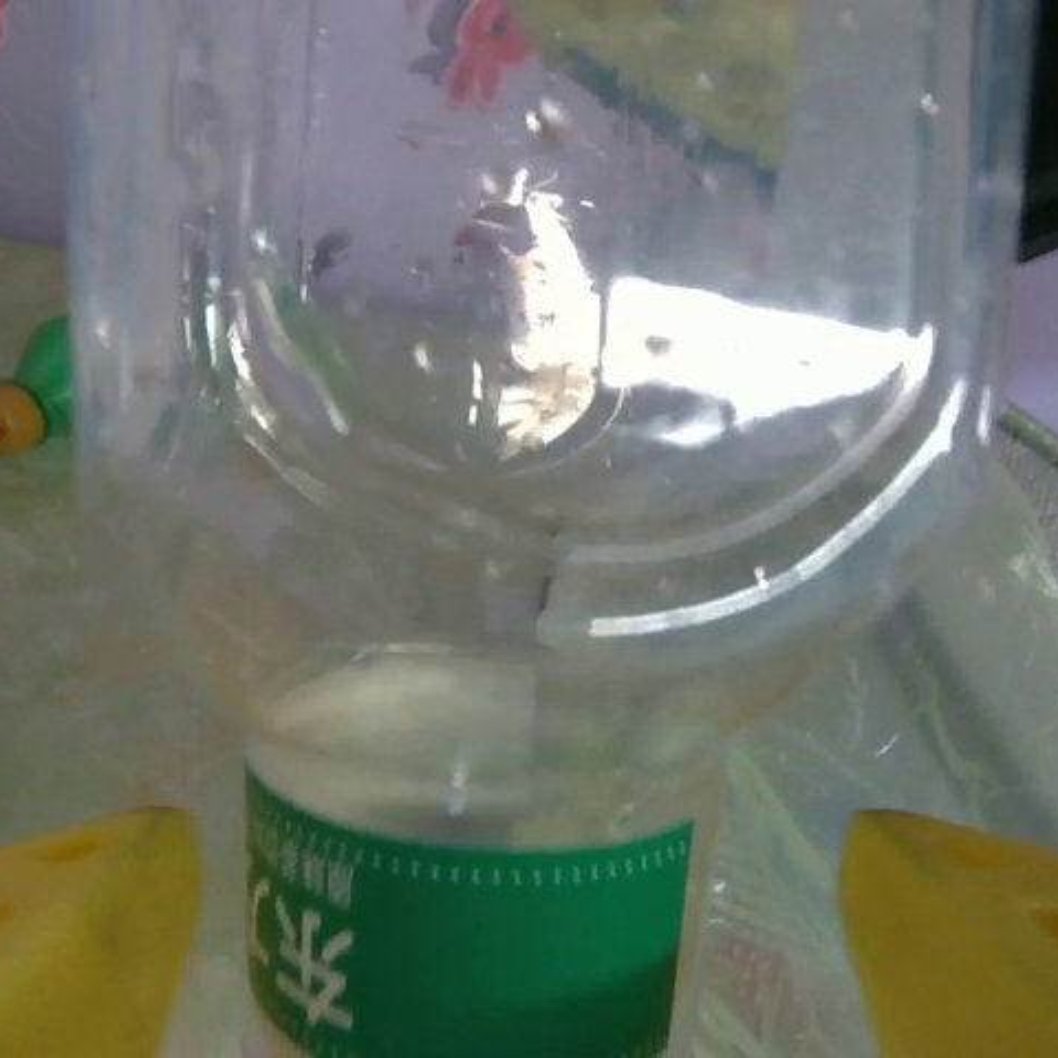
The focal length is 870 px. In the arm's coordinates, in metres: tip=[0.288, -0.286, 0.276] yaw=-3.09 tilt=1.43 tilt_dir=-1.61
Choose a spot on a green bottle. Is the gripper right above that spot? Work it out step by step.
Green bottle: at (14, 413)
Spot straight below the gripper: below the image
Gap right in the image ≈ -0.127 m
Gap up in the image ≈ 0.259 m
Image right, in the arm's axes = (cos(yaw), sin(yaw)) = (cos(-3.09), sin(-3.09)) = (-0.999, -0.052)
Image up, in the arm's axes = (-sin(yaw), cos(yaw)) = (0.052, -0.999)
Move = gap right × image right + gap up × image up = -0.127 × (-0.999, -0.052) + 0.259 × (0.052, -0.999) = (0.140, -0.252) m
Target = tip + move = (0.288, -0.286) + (0.140, -0.252) = (0.428, -0.538) m
Distance to move = √(0.140² + (-0.252)²) = 0.288 m
Lined up (within 0.02 m)? 0.288 ≥ 0.02, so no
